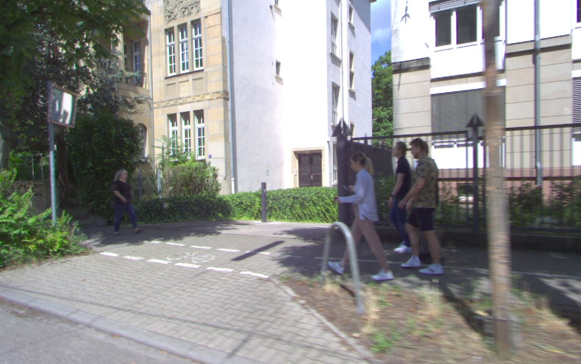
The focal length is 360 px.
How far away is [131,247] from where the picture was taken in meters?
7.53

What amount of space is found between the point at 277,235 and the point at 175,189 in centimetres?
843

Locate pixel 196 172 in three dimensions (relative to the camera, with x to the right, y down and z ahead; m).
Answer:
(-4.09, -0.38, 15.58)

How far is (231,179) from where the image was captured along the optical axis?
1645 cm

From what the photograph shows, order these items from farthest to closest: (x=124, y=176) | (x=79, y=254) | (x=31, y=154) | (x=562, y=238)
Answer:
1. (x=31, y=154)
2. (x=124, y=176)
3. (x=79, y=254)
4. (x=562, y=238)

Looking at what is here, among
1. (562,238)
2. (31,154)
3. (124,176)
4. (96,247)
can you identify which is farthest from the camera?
(31,154)

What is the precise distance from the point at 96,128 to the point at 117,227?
2.98 metres

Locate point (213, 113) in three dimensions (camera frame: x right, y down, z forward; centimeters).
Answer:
(-354, -299, 1637)

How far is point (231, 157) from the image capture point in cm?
1653

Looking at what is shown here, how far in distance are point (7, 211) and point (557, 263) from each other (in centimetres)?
917

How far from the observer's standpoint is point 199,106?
16.7 meters

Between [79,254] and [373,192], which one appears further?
[79,254]

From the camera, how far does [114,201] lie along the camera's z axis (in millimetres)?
9016

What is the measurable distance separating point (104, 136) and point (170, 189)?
5.28m

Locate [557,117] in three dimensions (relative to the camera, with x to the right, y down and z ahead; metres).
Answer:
(7.77, -1.81, 10.84)

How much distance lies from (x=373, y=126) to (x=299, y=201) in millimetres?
16414

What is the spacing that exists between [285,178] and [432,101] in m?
10.7

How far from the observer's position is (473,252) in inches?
244

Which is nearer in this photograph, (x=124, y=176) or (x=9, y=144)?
(x=9, y=144)

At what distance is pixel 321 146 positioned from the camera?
805 inches

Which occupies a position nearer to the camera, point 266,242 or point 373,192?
point 373,192

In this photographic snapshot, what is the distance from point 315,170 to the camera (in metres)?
23.5

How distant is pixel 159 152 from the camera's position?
705 inches
